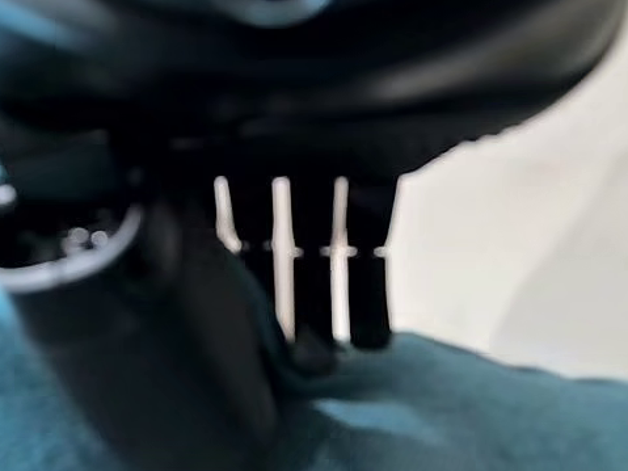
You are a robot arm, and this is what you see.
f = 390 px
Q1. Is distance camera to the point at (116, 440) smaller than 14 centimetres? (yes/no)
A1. Yes

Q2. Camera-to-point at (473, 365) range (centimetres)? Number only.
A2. 11.8

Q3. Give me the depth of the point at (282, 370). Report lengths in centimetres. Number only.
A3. 9.8

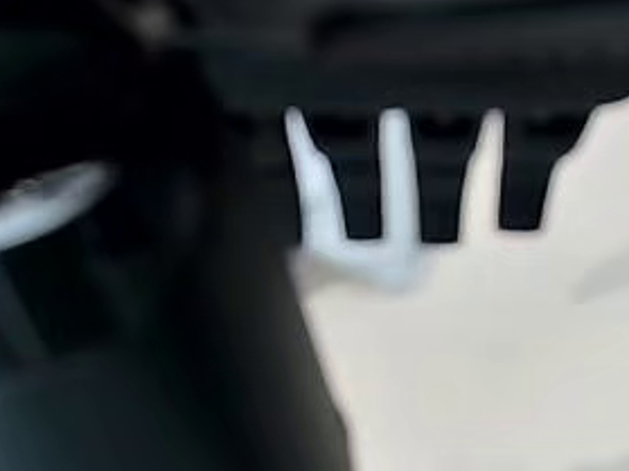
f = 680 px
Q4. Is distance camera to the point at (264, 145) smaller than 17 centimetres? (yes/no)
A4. Yes

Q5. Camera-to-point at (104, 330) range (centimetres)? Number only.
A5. 6.5

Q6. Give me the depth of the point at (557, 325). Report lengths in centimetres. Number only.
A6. 32.6

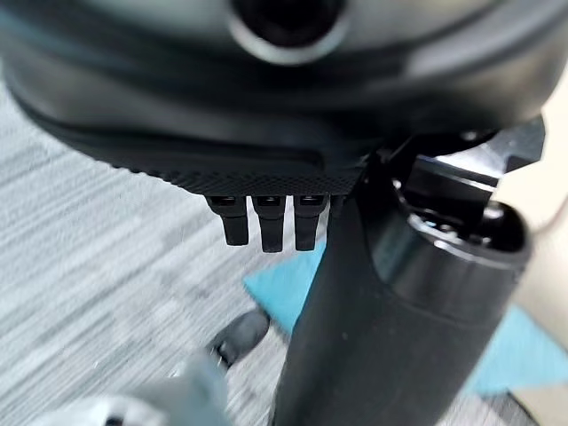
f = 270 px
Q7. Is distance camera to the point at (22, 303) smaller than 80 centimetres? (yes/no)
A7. Yes

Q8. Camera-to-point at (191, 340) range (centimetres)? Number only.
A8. 56.9

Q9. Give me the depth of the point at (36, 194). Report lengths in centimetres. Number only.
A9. 58.9

